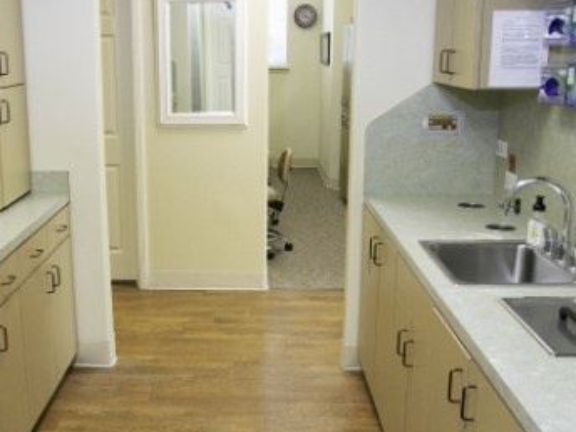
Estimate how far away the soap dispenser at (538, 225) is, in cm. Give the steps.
Endpoints: (539, 195), (536, 248)
Actual size ≈ 19.4 cm
Size in pixels = √((539 - 536)² + (248 - 195)²) = 53 px
Focal length ≈ 800 px
Depth = focal length · actual size / size in pixels = 800 · 19.4 / 53 = 292.8 cm
